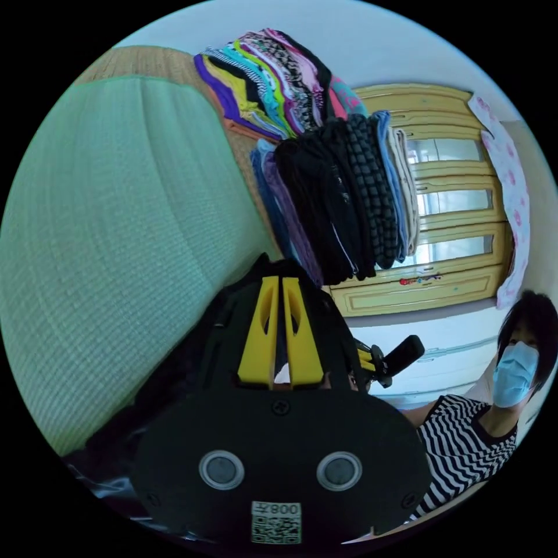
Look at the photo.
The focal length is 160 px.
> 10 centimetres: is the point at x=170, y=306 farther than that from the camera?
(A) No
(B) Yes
B
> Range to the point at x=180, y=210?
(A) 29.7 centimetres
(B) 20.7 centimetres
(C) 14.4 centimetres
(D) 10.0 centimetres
A
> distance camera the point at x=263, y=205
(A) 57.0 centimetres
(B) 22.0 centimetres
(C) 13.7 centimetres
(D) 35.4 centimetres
A
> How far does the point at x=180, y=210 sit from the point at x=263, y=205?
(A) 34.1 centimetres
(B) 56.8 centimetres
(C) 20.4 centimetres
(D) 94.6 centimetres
A
